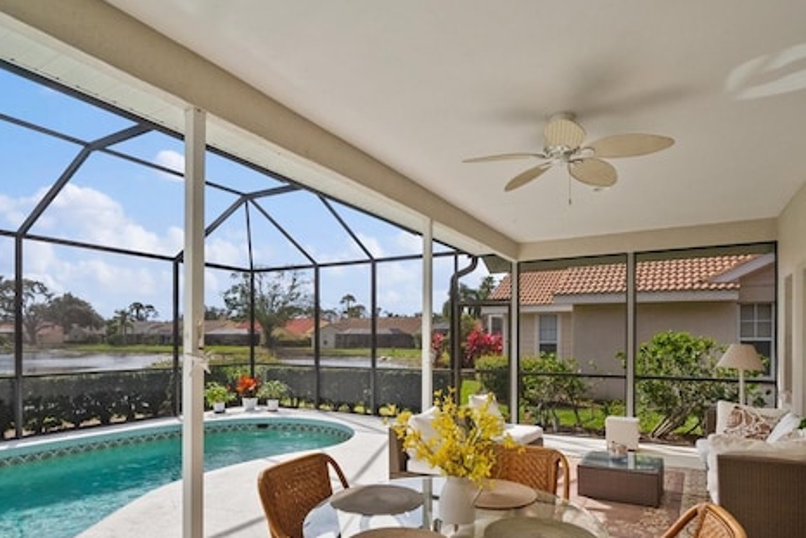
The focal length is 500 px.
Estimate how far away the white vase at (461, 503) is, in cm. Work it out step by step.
Edges: (458, 477), (458, 525)
Real size ≈ 19.3 cm
Apparent size = 525 - 477 = 48 px
Depth = focal length × real size / apparent size = 500 × 19.3 / 48 = 201.0 cm
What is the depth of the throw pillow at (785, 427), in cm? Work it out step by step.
Edges: (793, 412), (769, 443)
Real size ≈ 32.8 cm
Apparent size = √((793 - 769)² + (443 - 412)²) = 39 px
Depth = focal length × real size / apparent size = 500 × 32.8 / 39 = 420.5 cm
